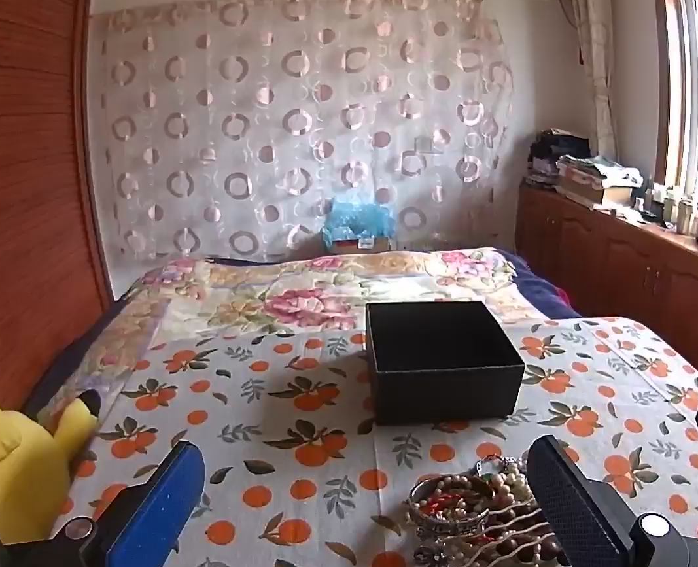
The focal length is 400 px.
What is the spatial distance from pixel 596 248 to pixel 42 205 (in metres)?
2.10

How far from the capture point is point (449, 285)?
1362 millimetres

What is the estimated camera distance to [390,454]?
295 millimetres

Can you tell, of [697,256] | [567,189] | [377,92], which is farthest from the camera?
[377,92]

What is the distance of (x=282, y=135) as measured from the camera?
78.78 inches

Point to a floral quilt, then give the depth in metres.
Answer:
[315, 290], 1.328 metres

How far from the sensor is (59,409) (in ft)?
2.01

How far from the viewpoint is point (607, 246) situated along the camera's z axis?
4.994 ft

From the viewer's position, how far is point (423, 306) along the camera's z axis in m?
0.42

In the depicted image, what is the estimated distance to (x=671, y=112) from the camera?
1375 millimetres

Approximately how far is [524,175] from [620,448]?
225.5 cm

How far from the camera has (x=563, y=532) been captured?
7.2 centimetres

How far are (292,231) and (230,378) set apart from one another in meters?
1.85

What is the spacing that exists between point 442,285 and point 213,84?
1553 millimetres

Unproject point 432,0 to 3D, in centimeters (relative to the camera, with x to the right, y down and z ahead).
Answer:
(43.2, -158.4, 178.7)

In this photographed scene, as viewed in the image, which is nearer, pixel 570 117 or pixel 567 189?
pixel 567 189

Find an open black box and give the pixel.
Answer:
[443,365]

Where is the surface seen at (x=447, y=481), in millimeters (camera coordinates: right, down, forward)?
(69, 138, 253)
